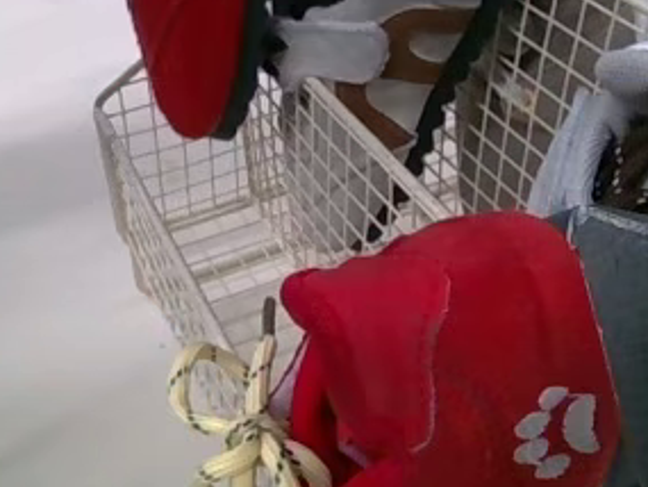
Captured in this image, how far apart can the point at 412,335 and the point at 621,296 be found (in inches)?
1.89

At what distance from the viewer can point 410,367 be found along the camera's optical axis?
141 millimetres

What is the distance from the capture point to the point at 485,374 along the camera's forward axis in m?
0.142

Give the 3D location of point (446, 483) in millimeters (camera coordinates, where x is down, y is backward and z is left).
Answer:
(39, -149, -19)

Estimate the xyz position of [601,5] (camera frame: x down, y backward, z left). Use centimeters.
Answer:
(-8.0, -30.3, -9.2)

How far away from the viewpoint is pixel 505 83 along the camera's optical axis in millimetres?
330

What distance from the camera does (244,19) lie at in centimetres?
26.2

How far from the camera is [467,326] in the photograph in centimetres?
14.2

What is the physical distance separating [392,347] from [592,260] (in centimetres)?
4.4

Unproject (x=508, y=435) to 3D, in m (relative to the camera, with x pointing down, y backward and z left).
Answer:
(0.030, -0.145, -0.028)

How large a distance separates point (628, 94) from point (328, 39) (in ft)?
0.363

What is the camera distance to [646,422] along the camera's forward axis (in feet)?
0.298

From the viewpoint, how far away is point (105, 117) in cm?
34.3

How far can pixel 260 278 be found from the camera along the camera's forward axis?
42.0 cm

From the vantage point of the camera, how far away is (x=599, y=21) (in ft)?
1.006
